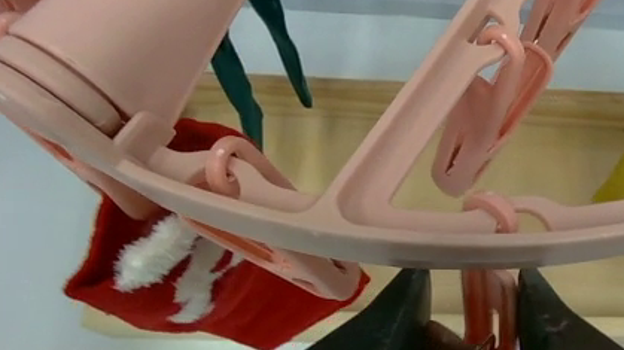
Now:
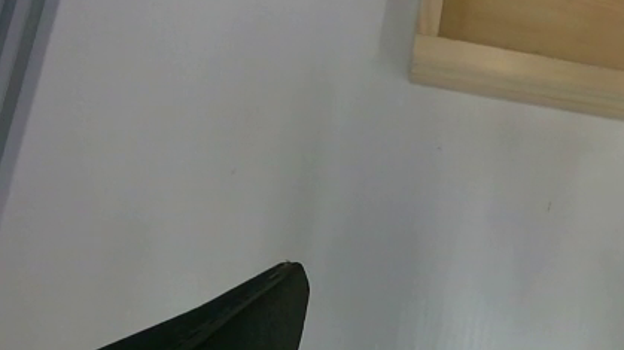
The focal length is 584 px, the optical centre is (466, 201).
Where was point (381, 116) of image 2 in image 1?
out of view
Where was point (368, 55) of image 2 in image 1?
[77, 318]
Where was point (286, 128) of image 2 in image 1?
out of view
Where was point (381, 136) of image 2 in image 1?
out of view
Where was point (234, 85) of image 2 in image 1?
out of view
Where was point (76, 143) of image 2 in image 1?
out of view
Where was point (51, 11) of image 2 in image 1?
out of view
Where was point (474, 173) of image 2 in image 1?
out of view
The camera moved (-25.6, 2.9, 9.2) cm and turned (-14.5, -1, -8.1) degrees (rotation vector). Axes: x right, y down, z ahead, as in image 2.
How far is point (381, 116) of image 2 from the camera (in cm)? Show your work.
Same point in image 1: out of view, so can't triangulate
Estimated depth ≈ 40.1 cm
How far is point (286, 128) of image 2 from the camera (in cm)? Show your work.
Same point in image 1: out of view, so can't triangulate
Estimated depth ≈ 39.3 cm
